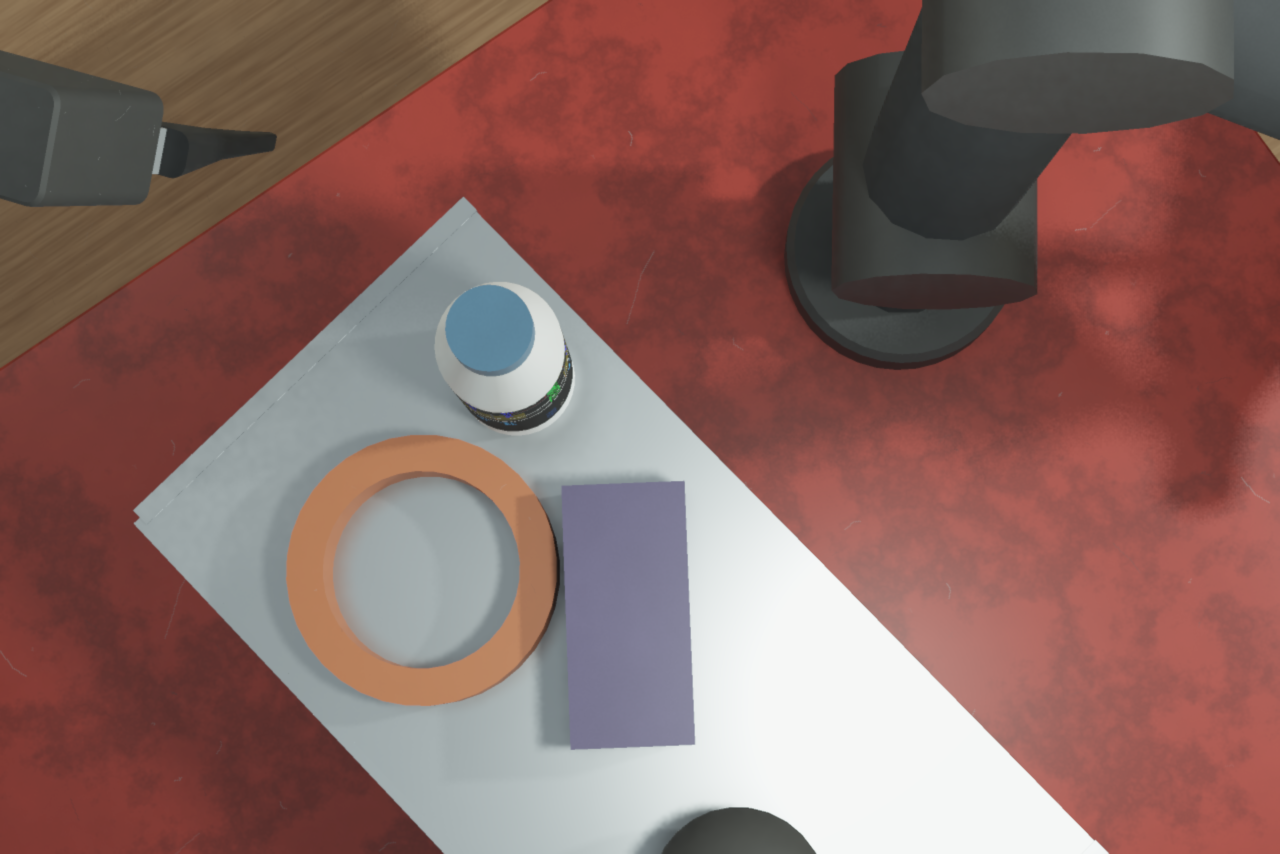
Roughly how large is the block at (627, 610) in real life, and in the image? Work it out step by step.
Real span ≈ 9.9 cm
Edges: (622, 483), (633, 746)
Span in pixels = √((633 − 622)² + (746 − 483)²) = 263 px
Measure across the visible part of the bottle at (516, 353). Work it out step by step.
Real span ≈ 4.4 cm
Edges: (450, 387), (561, 331)
Span in pixels = √((561 − 450)² + (387 − 331)²) = 124 px
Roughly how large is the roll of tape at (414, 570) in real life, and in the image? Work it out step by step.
Real span ≈ 10.5 cm
Edges: (286, 570), (559, 570)
Span in pixels = 559 − 286 = 273 px
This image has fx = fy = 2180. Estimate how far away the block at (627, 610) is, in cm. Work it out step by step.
Distance = focal length × real span ÷ span in pixels = 2180 × 9.9 ÷ 263 = 82.1 cm
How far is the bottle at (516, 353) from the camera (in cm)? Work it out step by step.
Distance = focal length × real span ÷ span in pixels = 2180 × 4.4 ÷ 124 = 77.4 cm
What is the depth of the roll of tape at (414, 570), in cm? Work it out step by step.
Distance = focal length × real span ÷ span in pixels = 2180 × 10.5 ÷ 273 = 83.8 cm
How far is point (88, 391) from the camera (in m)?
1.190
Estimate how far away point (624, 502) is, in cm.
82.4
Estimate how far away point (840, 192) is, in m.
0.996
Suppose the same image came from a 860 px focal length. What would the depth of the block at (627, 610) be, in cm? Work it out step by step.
Distance = focal length × real span ÷ span in pixels = 860 × 9.9 ÷ 263 = 32.4 cm
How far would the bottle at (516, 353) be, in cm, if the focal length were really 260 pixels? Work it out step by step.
Distance = focal length × real span ÷ span in pixels = 260 × 4.4 ÷ 124 = 9.2 cm
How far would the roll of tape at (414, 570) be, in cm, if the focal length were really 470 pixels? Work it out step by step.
Distance = focal length × real span ÷ span in pixels = 470 × 10.5 ÷ 273 = 18.1 cm
